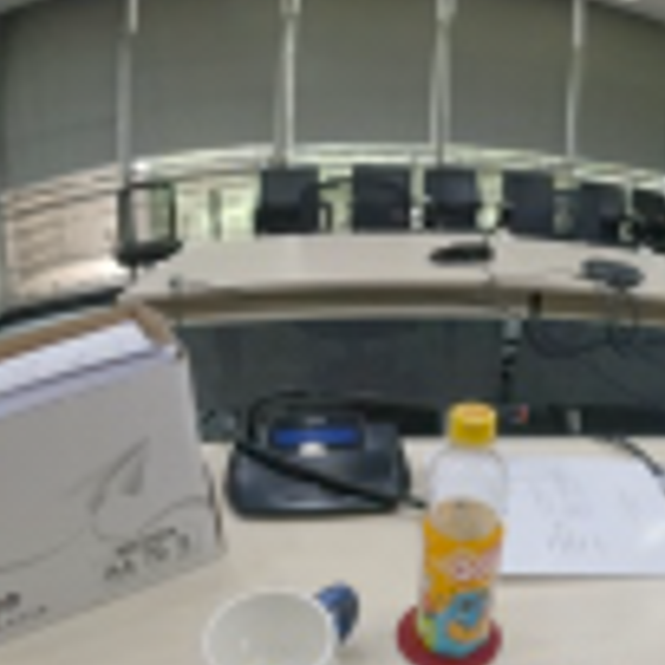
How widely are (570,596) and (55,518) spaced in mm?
475

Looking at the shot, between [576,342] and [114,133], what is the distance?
437.4 centimetres

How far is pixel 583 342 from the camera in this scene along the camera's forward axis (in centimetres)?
189.9

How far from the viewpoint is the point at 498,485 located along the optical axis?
1.175ft

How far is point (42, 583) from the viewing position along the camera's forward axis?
1.428ft

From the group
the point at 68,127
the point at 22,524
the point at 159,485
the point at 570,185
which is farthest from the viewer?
the point at 570,185

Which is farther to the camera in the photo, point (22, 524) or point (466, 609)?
point (22, 524)

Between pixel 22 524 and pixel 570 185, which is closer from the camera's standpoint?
pixel 22 524

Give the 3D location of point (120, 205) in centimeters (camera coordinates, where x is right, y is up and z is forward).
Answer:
(-181.8, 116.5, 457.6)

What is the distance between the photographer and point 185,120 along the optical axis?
15.531 feet

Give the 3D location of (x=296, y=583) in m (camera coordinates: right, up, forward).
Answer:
(-0.039, -0.233, 0.501)

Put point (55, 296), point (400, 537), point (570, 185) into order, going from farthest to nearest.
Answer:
point (570, 185)
point (55, 296)
point (400, 537)

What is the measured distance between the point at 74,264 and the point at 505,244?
409.3 centimetres

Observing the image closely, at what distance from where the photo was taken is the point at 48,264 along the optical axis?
4898 mm

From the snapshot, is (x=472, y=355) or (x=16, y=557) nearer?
(x=16, y=557)

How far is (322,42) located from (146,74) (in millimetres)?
1553

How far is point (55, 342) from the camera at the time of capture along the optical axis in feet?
2.006

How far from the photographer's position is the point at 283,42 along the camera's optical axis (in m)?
4.616

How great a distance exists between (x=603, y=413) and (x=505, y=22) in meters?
4.418

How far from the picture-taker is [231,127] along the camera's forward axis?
4821mm

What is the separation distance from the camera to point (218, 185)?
4.966 m

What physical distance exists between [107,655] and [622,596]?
1.596 ft

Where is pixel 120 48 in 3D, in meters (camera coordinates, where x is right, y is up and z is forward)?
(-1.972, 2.673, 4.375)
